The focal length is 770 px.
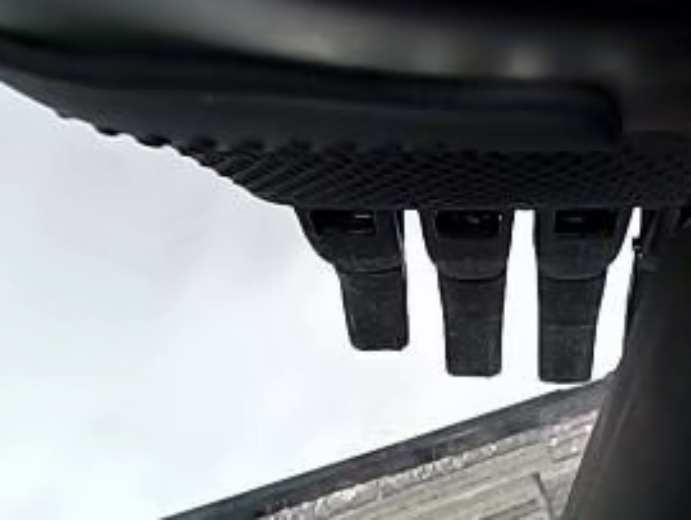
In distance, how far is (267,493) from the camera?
566mm

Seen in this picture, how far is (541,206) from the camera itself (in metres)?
0.087

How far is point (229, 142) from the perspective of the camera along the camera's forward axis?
7.3cm

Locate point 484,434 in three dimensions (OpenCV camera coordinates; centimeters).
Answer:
(10.9, 13.8, 59.7)

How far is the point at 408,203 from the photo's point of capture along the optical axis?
3.56 inches

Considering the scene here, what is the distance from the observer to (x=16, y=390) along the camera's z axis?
44.5cm

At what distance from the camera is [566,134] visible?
62 millimetres

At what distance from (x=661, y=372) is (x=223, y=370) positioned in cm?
42.5

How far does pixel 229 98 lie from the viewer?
6.6cm

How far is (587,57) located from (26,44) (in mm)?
43

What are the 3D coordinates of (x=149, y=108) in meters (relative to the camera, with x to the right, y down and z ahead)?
(-0.015, -0.012, 0.069)

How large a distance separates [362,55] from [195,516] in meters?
0.542

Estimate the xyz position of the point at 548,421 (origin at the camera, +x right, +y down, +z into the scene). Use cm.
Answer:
(16.2, 12.9, 59.8)

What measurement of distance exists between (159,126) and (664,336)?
0.046m

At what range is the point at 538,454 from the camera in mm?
592

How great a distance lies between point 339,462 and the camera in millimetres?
586

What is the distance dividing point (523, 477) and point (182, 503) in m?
0.252

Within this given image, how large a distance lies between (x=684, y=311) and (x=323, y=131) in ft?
0.109
